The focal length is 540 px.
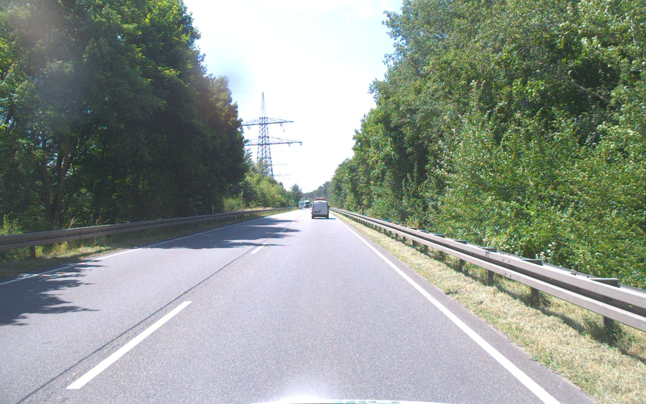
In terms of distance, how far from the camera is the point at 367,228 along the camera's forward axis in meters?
30.4

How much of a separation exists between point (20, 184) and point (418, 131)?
761 inches

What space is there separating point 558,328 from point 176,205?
3711 cm

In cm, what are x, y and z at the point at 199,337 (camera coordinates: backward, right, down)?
(-616, -146, 150)

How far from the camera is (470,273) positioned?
1097 cm

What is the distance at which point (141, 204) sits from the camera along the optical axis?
2913cm

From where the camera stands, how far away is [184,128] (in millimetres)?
26998

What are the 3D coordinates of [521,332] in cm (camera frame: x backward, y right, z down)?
(-644, 228, 151)

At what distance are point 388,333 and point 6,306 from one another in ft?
18.5

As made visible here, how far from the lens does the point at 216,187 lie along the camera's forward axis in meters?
51.1

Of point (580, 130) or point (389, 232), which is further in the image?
point (389, 232)

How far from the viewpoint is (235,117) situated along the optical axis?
47.3 meters

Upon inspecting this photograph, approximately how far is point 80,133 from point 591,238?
19.5 metres

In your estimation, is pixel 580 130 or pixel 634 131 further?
pixel 580 130

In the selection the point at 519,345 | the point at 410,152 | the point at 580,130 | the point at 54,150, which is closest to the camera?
the point at 519,345

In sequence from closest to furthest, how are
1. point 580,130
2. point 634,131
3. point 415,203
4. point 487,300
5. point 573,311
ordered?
1. point 573,311
2. point 487,300
3. point 634,131
4. point 580,130
5. point 415,203

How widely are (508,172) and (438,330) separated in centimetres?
910

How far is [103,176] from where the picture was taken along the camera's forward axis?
24.3 metres

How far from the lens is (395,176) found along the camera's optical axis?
41.8 metres

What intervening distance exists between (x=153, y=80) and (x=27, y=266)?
13.8m

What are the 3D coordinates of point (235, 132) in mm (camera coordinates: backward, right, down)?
(-48635, -8327, -5674)

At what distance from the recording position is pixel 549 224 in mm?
13041

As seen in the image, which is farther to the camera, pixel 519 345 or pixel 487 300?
pixel 487 300
